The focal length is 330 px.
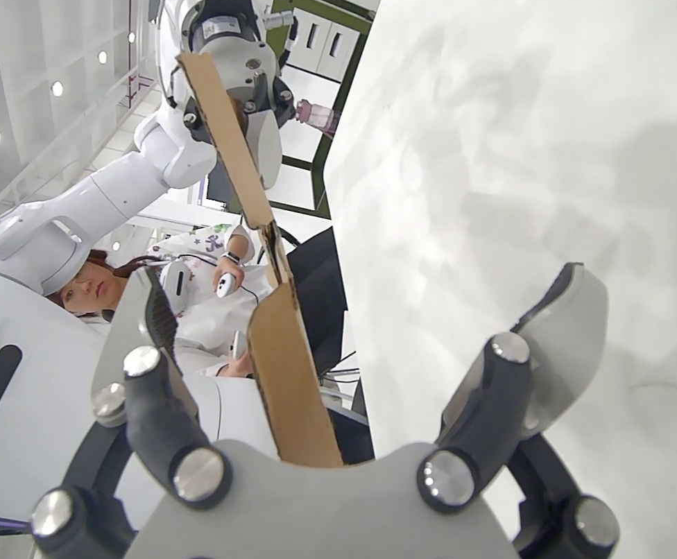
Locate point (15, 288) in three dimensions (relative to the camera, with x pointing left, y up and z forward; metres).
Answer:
(0.394, -0.012, 0.387)

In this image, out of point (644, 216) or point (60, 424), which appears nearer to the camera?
point (644, 216)

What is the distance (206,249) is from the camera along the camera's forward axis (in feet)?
3.433

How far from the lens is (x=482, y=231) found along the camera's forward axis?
0.256m

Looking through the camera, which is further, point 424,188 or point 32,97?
point 32,97

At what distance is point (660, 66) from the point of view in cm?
13.7

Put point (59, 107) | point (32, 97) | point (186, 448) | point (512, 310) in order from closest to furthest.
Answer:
point (186, 448) → point (512, 310) → point (32, 97) → point (59, 107)

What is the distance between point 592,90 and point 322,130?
1042mm

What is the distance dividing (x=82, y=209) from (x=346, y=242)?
0.412 meters

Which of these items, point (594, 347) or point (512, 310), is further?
point (512, 310)

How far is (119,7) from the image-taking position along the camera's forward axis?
4867 millimetres

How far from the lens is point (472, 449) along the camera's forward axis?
66mm

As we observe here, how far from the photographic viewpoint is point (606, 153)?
0.165 meters

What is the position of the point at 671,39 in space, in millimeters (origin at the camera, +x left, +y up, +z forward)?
(-162, 114, 131)

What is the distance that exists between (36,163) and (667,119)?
250.58 inches

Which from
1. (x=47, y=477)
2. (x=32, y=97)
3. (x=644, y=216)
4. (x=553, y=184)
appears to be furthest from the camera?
(x=32, y=97)

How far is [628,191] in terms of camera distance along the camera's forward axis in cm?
15.4

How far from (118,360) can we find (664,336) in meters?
0.209

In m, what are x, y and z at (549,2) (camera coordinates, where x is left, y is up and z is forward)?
(-0.148, 0.194, 0.198)

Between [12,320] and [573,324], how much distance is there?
50.0 cm

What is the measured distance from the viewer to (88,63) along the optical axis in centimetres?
472.0

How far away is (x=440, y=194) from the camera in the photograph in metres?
0.315

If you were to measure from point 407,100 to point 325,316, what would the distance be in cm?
62.8
